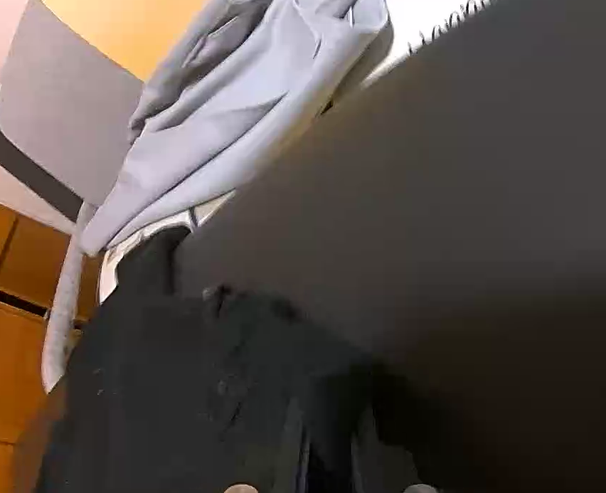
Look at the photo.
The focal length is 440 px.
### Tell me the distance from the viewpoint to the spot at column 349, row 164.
18.3 centimetres

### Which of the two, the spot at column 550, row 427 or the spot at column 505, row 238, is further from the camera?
the spot at column 505, row 238

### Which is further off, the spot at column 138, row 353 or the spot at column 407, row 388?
the spot at column 138, row 353

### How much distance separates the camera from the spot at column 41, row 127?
81.2 centimetres

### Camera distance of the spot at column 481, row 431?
9.5 centimetres

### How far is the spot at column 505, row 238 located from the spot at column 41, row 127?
97.7 centimetres

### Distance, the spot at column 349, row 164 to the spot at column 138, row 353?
16.7 centimetres

